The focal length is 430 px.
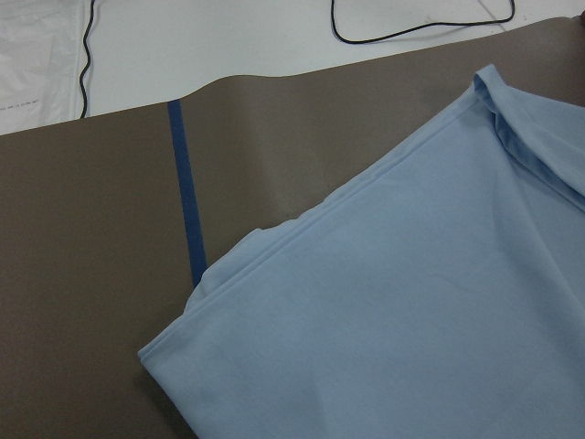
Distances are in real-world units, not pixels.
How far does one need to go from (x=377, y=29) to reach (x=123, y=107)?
1.098 ft

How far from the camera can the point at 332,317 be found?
0.245 m

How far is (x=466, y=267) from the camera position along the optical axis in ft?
0.848

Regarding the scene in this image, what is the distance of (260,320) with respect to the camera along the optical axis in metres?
0.246

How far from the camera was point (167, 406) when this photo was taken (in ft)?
0.733

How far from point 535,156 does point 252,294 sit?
214mm

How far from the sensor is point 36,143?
0.325m

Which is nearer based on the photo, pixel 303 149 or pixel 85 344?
pixel 85 344

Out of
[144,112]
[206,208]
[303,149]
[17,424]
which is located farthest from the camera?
[144,112]

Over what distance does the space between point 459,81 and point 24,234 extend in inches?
13.49

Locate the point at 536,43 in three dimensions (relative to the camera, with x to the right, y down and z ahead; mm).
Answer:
(210, -154, 366)

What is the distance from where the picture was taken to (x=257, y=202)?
289 millimetres

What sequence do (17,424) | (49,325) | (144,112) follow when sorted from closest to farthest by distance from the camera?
1. (17,424)
2. (49,325)
3. (144,112)

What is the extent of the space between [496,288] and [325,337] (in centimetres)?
10.5

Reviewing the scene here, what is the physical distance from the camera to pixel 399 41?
0.543 metres

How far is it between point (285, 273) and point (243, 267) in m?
0.026

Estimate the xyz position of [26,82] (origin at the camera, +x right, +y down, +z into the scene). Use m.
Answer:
(-0.326, -0.171, 0.519)

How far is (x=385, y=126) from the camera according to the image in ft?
1.054

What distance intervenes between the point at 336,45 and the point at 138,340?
0.443 m

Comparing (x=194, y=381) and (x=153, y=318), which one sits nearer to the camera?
(x=194, y=381)

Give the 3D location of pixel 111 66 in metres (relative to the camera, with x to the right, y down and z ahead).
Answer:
(-0.226, -0.195, 0.531)

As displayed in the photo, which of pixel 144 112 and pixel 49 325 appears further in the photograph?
pixel 144 112

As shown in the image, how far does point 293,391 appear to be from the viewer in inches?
8.85
